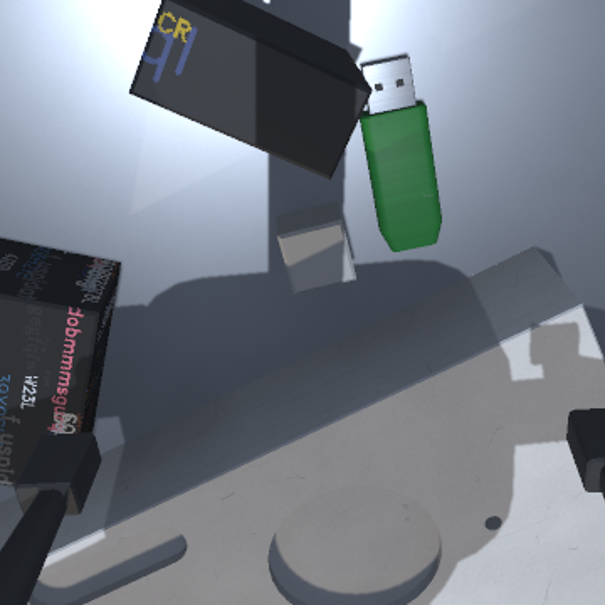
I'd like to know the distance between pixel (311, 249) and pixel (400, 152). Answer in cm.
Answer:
3.3
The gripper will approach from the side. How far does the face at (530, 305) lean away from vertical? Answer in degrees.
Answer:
0
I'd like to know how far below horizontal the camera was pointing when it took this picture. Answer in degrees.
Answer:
65
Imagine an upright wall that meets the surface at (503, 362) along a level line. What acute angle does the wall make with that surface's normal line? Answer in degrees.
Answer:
0
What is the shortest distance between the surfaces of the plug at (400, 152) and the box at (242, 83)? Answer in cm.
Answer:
0.4
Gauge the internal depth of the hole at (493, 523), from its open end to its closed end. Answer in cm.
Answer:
0.4
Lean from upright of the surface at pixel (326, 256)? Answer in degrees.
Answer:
90
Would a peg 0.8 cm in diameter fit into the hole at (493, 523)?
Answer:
no
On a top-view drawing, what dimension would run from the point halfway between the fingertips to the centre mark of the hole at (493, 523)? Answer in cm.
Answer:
7.2
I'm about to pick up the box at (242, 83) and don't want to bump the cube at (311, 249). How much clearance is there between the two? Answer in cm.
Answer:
2.2
